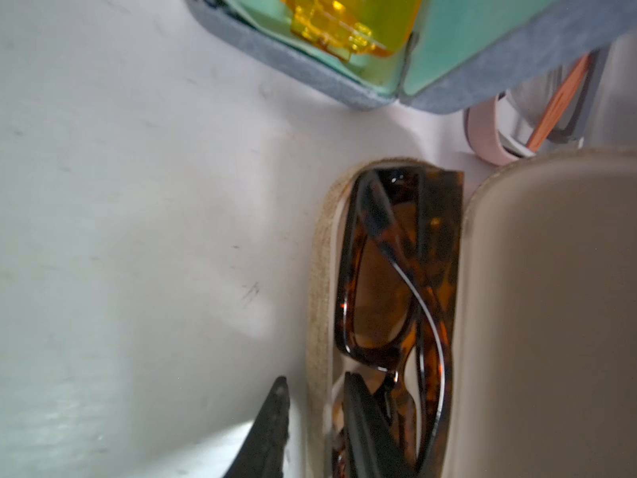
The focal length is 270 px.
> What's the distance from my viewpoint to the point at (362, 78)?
roughly 0.080 m
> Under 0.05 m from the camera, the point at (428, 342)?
no
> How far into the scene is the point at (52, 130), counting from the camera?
roughly 0.064 m
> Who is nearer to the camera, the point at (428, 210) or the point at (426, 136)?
the point at (428, 210)
